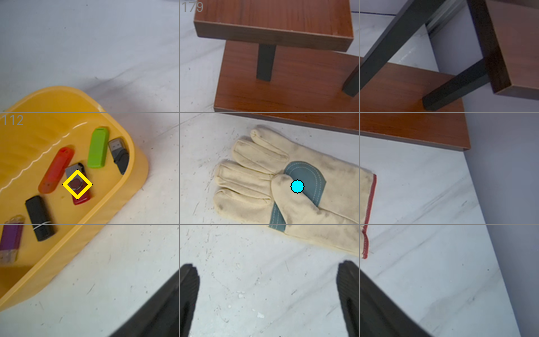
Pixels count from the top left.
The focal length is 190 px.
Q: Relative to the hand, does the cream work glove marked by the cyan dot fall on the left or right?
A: right
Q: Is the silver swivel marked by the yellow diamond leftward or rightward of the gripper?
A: left
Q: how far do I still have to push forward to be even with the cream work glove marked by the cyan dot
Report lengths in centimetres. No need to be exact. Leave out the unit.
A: 19
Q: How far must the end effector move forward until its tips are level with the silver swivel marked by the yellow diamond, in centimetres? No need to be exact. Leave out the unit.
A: 16
